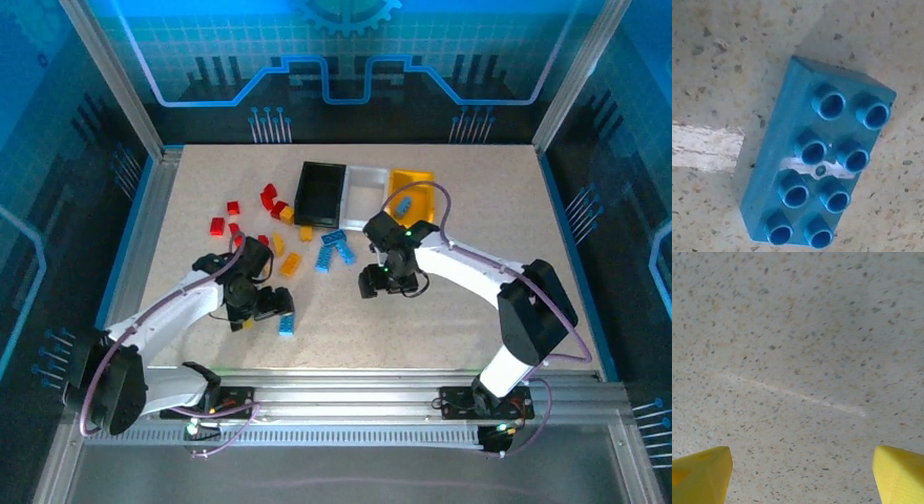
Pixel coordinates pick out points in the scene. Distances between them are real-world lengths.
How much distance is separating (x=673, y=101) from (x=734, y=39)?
28mm

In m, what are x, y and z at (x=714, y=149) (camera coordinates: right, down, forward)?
(-0.030, 0.008, 0.139)

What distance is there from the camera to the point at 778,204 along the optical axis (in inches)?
5.32

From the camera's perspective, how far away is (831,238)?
0.14m

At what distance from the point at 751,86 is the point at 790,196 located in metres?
0.04

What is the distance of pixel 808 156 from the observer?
0.13m

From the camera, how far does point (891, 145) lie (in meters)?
0.17

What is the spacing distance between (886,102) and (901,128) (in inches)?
1.43

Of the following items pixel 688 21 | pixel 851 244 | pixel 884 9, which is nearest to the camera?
pixel 688 21

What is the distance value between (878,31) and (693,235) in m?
0.10

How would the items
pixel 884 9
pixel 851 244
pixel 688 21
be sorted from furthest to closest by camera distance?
pixel 851 244
pixel 884 9
pixel 688 21

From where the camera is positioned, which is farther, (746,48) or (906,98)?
(906,98)

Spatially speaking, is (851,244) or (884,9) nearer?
(884,9)

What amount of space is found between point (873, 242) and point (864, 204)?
0.02 metres

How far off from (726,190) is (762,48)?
0.06 meters

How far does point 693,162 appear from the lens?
0.453 feet

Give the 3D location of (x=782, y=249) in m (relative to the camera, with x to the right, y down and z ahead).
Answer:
(-0.007, 0.054, 0.170)

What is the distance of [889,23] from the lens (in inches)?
5.61

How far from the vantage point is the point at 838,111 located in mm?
122

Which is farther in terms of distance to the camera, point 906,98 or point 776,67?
point 906,98

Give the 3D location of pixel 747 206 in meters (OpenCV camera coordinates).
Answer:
(-0.019, 0.030, 0.147)

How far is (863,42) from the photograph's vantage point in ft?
0.47

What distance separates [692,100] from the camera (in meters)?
0.13
